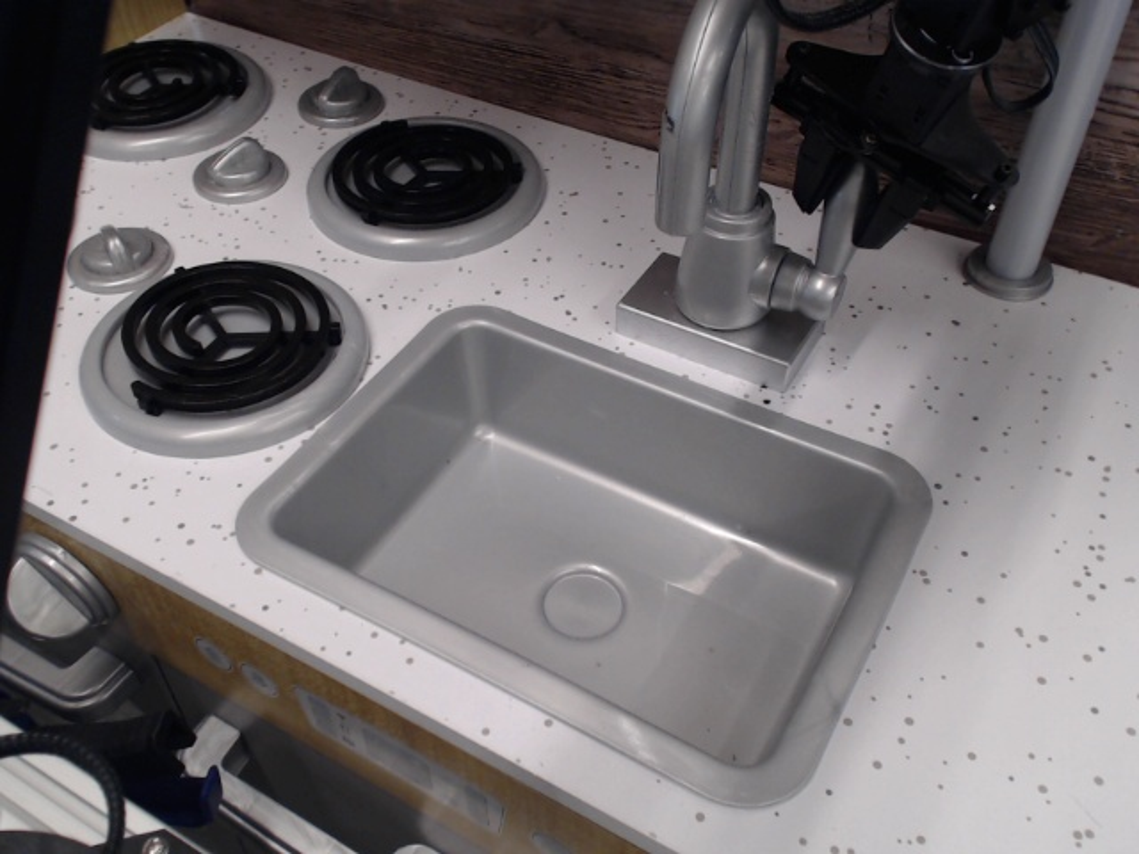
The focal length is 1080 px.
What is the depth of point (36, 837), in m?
0.258
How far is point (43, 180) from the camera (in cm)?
13.3
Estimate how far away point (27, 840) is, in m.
0.258
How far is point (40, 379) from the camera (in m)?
0.147
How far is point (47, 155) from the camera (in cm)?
13.1
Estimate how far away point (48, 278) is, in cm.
14.0
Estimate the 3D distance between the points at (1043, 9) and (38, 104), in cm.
34.4
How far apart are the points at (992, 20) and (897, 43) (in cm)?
3.1
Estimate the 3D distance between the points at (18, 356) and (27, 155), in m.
0.028
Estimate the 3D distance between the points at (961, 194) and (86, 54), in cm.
37.7
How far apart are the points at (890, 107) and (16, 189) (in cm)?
35.3
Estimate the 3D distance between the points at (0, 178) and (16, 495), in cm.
4.8
